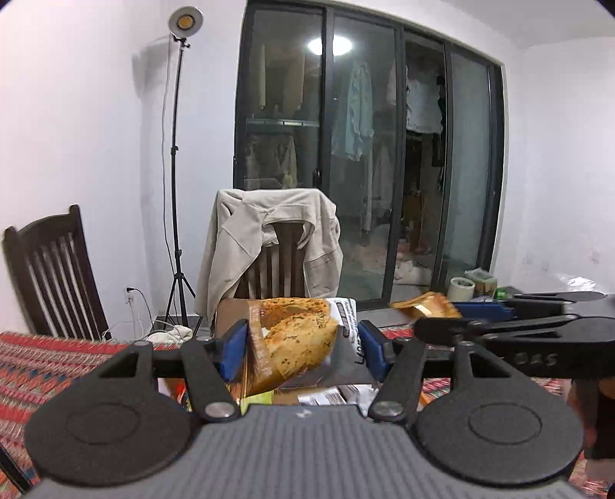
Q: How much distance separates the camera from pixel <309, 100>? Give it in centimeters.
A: 175.0 cm or so.
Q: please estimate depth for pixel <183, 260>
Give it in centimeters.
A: 159.8 cm.
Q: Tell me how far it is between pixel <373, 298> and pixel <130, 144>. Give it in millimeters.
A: It comes to 2021 mm.
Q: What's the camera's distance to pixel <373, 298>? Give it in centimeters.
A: The camera is 224.7 cm from pixel <373, 298>.
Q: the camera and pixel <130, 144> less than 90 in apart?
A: yes
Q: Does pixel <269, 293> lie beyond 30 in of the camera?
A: yes
